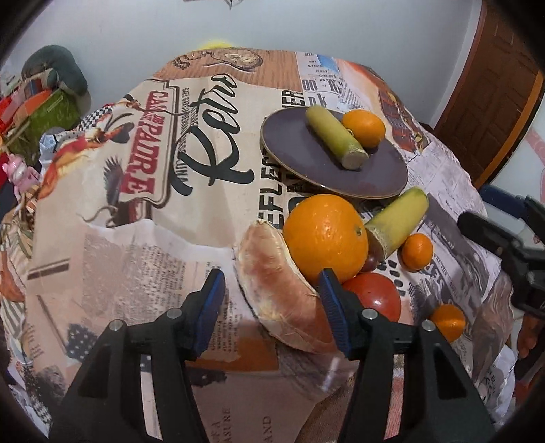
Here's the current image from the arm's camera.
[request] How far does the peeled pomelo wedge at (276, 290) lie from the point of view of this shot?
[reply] 12.6 centimeters.
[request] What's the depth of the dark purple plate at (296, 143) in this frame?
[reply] 23.8 centimeters.
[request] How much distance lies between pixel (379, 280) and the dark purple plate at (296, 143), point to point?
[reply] 18.0 centimeters.
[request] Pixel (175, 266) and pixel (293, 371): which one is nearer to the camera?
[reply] Pixel (293, 371).
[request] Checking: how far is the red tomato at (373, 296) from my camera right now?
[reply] 11.4 centimeters.
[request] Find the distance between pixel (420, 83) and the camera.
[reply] 120.5 centimeters.
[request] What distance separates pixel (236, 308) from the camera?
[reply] 13.7 centimeters.
